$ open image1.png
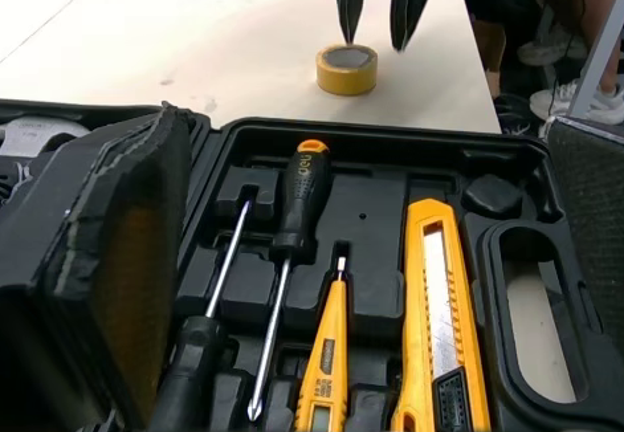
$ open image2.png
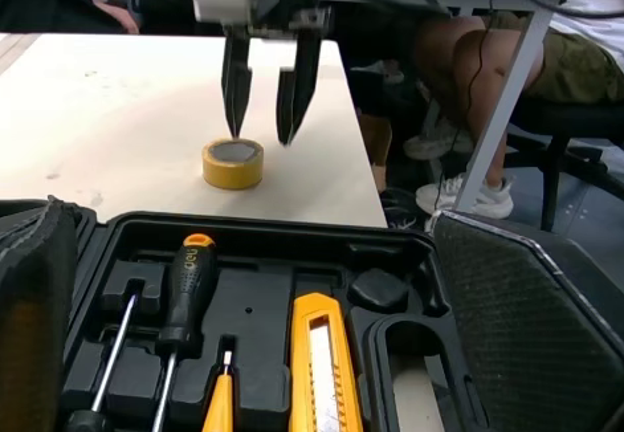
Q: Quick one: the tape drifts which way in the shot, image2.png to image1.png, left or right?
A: right
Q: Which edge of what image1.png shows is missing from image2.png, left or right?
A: left
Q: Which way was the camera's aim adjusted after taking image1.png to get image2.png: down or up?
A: up
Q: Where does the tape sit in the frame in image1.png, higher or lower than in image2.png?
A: higher
